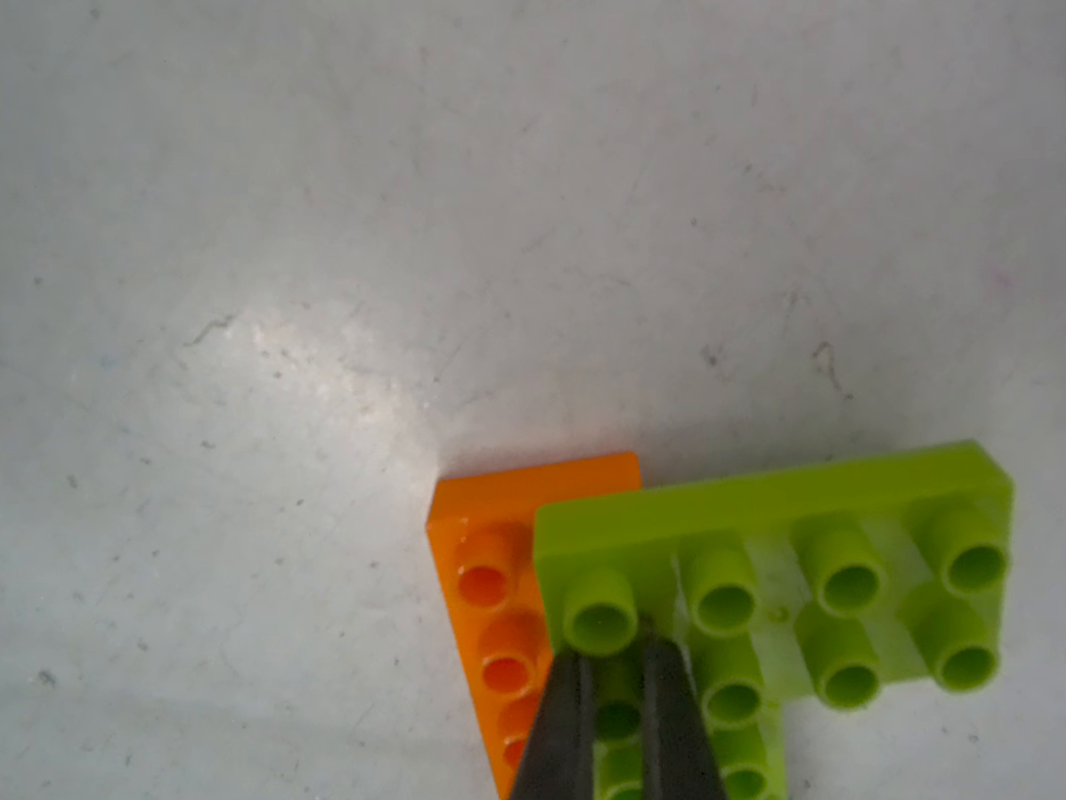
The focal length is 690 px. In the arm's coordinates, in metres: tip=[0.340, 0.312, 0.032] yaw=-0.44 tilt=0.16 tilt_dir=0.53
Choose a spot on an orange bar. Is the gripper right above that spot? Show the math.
Orange bar: pixel (493, 607)
Where the gripper would land: (626, 690)
Gap right in the image ≈ -0.019 m
Gap up in the image ≈ 0.009 m
Image right, in the arm's axes = (cos(yaw), sin(yaw)) = (cos(-0.44), sin(-0.44)) = (0.905, -0.426)
Image up, in the arm's axes = (-sin(yaw), cos(yaw)) = (0.426, 0.905)
Move = gap right × image right + gap up × image up = -0.019 × (0.905, -0.426) + 0.009 × (0.426, 0.905) = (-0.013, 0.016) m
Target = tip + move = (0.340, 0.312) + (-0.013, 0.016) = (0.327, 0.328) m
Distance to move = √((-0.013)² + 0.016²) = 0.021 m
Lined up (within 0.02 m)? 0.021 ≥ 0.02, so no
